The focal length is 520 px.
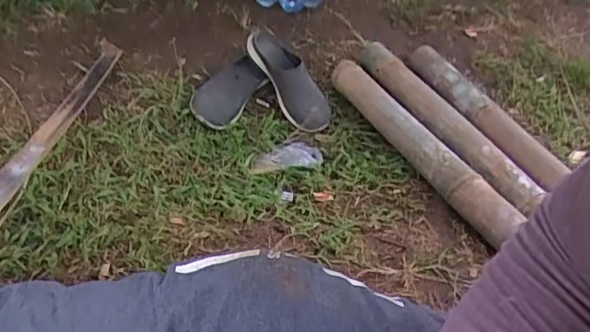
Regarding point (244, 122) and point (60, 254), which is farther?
point (244, 122)

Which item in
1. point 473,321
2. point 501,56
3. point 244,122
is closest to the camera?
point 473,321

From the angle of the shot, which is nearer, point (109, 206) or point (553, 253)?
point (553, 253)

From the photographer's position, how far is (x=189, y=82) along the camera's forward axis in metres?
1.168

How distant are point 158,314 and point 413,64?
100.9cm

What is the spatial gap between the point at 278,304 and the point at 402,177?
63.6 cm

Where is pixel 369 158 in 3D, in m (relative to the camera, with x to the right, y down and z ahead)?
(0.153, -0.016, 1.072)

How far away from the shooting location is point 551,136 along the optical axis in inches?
47.26

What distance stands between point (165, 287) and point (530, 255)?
0.310m

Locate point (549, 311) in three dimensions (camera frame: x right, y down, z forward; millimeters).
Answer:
(162, 93, 332)

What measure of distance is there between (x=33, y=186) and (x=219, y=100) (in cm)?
38.4

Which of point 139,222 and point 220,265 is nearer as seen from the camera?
point 220,265

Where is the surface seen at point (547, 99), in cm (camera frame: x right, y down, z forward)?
(64.6, -17.1, 132.9)

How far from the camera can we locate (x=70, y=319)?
1.563 ft

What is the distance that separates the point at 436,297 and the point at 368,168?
32.9 cm

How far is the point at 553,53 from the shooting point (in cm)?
154.5

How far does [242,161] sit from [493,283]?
717 millimetres

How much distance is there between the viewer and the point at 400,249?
862 millimetres

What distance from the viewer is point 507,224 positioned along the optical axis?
2.812 ft

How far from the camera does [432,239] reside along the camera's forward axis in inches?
35.06

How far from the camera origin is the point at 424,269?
82.9 centimetres

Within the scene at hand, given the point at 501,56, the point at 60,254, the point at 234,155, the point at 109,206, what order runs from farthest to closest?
1. the point at 501,56
2. the point at 234,155
3. the point at 109,206
4. the point at 60,254

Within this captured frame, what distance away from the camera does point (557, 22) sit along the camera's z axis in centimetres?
178.8
